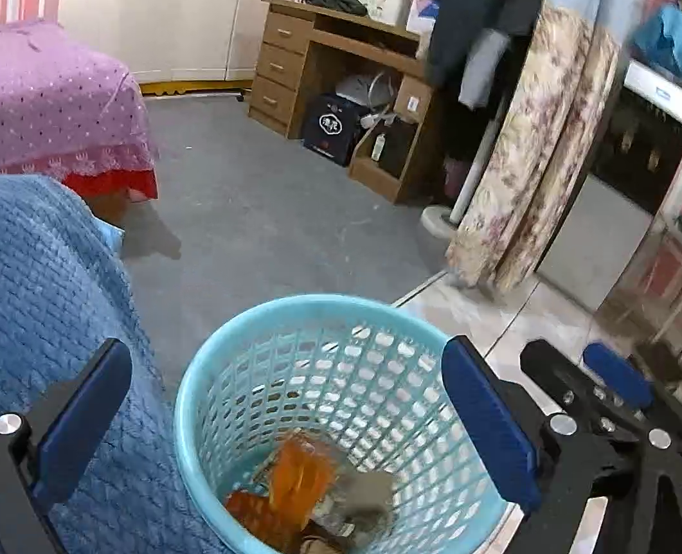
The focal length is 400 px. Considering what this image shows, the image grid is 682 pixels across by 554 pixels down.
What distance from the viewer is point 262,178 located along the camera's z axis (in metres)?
1.596

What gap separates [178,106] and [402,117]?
4.466ft

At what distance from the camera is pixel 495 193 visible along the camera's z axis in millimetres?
1112

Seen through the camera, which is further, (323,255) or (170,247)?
(323,255)

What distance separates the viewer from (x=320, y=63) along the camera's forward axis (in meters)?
1.825

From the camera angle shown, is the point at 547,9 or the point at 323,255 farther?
the point at 323,255

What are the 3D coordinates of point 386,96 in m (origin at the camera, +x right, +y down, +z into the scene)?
(0.240, -0.857, 1.765)

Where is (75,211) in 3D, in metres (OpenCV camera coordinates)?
(-0.296, -0.068, 0.370)

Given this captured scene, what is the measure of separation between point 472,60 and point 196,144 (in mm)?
1282

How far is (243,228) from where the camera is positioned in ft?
4.239

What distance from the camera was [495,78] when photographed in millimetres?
1231

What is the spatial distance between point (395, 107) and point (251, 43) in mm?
1461

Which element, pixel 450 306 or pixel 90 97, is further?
pixel 450 306

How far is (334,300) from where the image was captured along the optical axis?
34.2 cm

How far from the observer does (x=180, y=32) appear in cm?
195.5

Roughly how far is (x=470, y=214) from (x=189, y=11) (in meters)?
2.060

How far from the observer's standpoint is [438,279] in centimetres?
136.8
